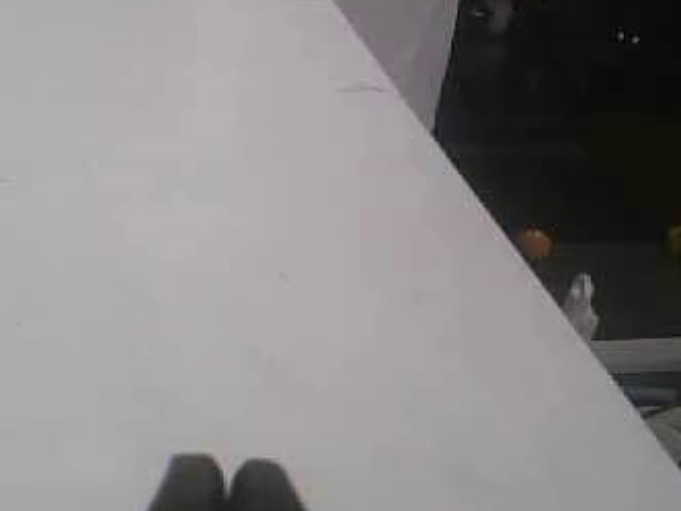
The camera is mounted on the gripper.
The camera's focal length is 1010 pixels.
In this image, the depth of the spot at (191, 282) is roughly 41.5 centimeters.
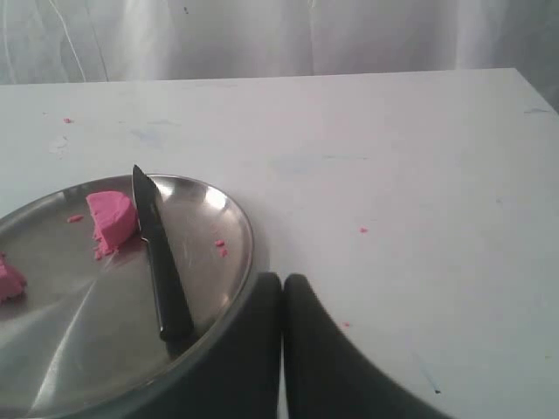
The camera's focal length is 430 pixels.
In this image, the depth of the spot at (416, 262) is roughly 33.7 centimeters.
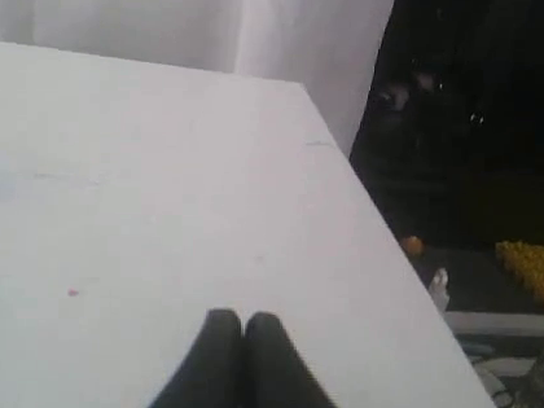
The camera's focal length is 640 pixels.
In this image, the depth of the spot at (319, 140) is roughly 62.1 centimeters.
